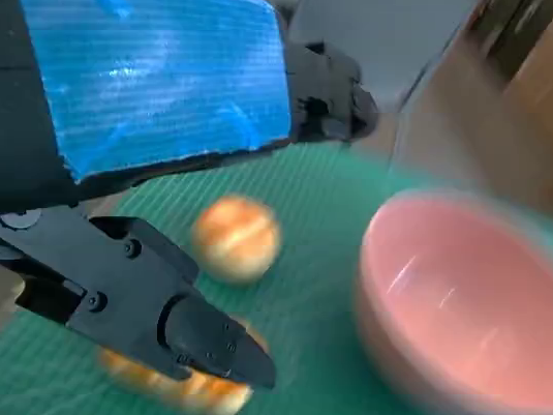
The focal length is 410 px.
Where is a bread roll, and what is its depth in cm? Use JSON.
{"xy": [237, 235], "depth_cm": 34.4}
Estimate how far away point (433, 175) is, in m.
1.786
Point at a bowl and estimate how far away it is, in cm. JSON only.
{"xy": [475, 326], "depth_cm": 36.9}
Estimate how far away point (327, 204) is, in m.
0.461
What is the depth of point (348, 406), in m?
0.314
